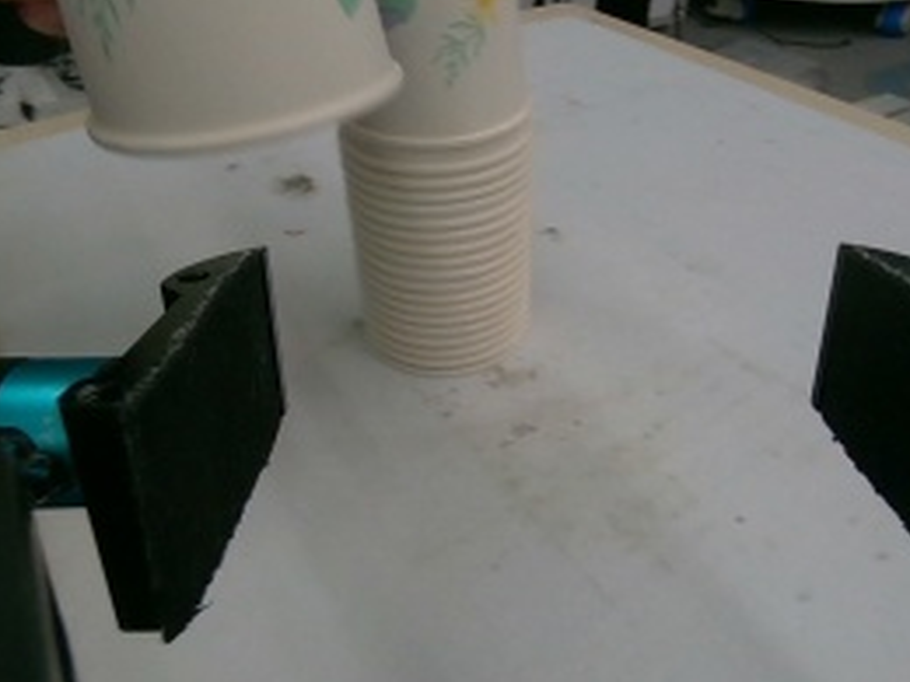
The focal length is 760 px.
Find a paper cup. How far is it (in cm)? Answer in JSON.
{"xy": [218, 8], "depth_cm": 13.8}
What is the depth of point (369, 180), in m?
0.272
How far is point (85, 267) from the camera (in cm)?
38.5
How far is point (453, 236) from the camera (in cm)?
27.8
